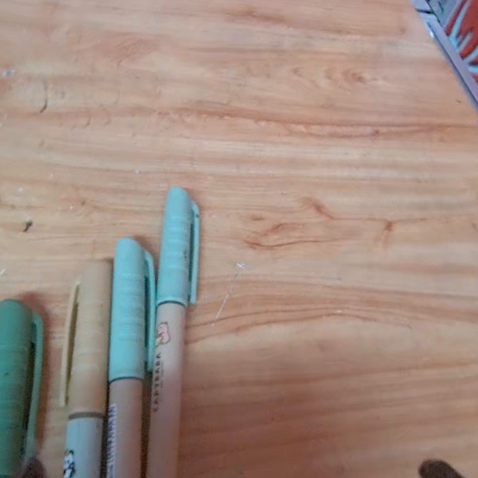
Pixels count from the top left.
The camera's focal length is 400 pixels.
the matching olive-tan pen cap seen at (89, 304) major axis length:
5.6 centimeters.
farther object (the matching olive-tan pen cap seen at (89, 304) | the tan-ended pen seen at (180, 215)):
The tan-ended pen.
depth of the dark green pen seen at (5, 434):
13.3 centimeters.
